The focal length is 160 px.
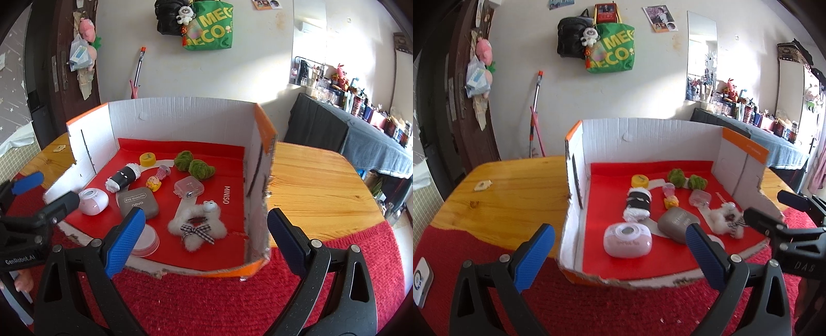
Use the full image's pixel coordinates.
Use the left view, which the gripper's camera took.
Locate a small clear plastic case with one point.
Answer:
(189, 187)

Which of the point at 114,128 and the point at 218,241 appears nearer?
the point at 218,241

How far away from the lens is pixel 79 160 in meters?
0.187

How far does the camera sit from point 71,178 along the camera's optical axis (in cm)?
17.3

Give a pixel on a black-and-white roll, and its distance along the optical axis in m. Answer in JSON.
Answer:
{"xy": [124, 178], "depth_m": 0.190}

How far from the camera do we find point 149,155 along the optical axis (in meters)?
0.249

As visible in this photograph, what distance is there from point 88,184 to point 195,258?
0.665ft

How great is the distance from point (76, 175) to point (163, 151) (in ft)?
0.525

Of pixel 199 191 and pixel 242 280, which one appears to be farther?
pixel 199 191

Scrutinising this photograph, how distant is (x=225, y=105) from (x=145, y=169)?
156 millimetres

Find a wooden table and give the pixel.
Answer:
[318,186]

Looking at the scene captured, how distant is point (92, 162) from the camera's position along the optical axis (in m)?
0.218

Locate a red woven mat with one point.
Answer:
(207, 305)

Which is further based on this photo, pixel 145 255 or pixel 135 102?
pixel 135 102

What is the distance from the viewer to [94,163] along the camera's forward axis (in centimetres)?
22.4

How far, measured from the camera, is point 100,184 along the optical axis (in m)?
0.207

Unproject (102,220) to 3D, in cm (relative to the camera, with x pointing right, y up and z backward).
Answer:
(-12.7, -5.8, -15.7)

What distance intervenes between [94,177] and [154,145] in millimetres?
122

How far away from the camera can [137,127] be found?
25.8 cm

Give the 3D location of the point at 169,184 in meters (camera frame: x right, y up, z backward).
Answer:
(-0.052, -0.016, -0.216)

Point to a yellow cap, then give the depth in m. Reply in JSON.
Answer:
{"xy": [148, 160], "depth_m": 0.241}

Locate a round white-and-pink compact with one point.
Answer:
(147, 239)

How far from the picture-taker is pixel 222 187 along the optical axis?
211 mm
